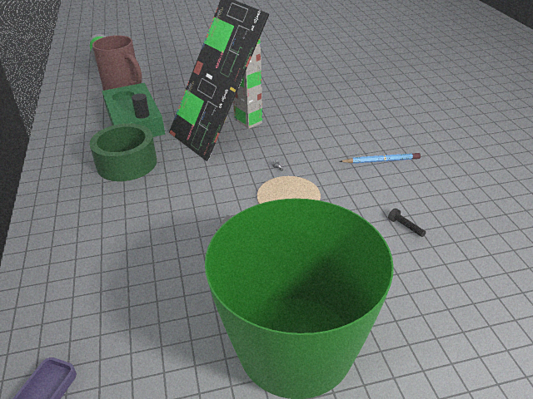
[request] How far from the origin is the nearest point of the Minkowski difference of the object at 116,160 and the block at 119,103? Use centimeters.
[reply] 1.5
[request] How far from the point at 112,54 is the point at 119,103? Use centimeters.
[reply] 11.7
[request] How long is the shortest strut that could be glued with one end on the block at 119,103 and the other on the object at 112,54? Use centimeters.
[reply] 1.1
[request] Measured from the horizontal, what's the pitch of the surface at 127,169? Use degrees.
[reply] 90
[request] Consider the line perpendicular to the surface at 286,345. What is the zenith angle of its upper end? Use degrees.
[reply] 83
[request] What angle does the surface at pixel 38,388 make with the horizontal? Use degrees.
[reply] 0
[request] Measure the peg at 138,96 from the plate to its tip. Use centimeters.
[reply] 3.6
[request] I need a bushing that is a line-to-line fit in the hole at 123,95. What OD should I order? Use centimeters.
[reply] 4.1
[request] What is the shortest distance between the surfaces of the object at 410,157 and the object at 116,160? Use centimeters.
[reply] 30.0
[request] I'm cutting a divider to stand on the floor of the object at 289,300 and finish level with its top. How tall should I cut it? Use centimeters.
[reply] 13.4
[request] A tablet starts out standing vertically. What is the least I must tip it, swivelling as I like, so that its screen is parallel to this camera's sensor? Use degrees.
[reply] 39
